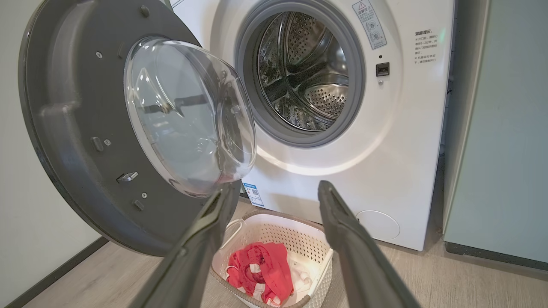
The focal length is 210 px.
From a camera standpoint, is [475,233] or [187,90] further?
[475,233]

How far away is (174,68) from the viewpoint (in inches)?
12.11

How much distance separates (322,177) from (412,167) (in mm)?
209

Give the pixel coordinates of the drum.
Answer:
(308, 72)

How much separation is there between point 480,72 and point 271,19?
0.378 m

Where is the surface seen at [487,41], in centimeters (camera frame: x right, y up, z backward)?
(29.2, 15.5, -26.8)

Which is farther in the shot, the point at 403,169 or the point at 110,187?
the point at 403,169

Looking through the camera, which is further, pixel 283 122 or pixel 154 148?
pixel 283 122

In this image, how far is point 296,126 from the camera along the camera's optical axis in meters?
0.603

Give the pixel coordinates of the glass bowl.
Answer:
(188, 115)

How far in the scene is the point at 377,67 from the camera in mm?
369

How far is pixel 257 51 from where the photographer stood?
52.4 cm

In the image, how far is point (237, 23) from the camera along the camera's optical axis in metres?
0.472

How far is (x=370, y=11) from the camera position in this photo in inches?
12.96

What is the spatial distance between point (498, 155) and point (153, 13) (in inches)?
23.35

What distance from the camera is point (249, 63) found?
1.769ft

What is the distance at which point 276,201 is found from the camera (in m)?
0.750

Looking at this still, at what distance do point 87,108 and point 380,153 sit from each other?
1.557 ft

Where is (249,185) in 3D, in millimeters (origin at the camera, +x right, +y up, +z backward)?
(-89, -120, -794)
